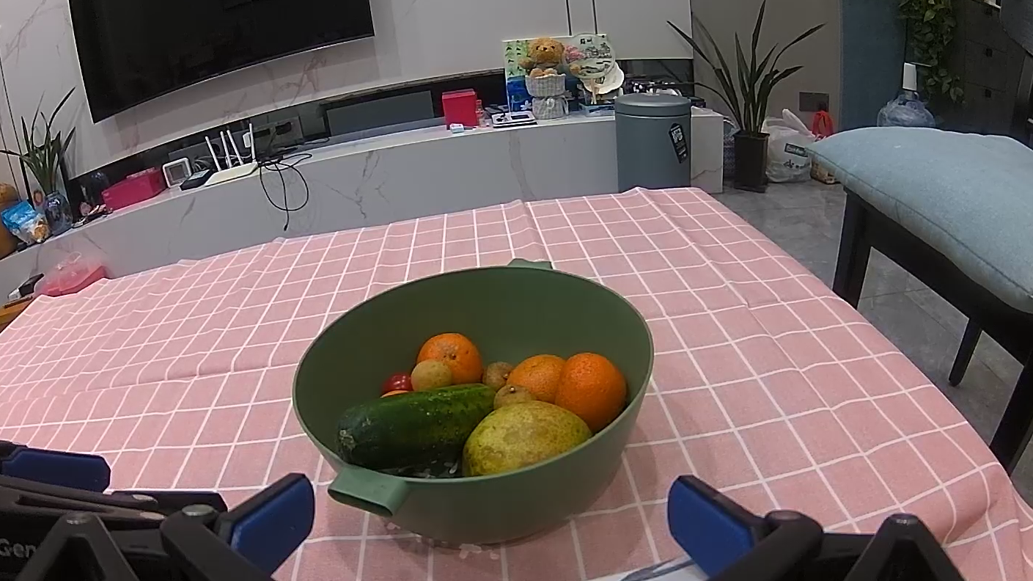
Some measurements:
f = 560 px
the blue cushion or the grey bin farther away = the grey bin
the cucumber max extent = 7.7 cm
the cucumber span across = 4.0 cm
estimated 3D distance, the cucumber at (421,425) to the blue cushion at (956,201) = 56.1 cm
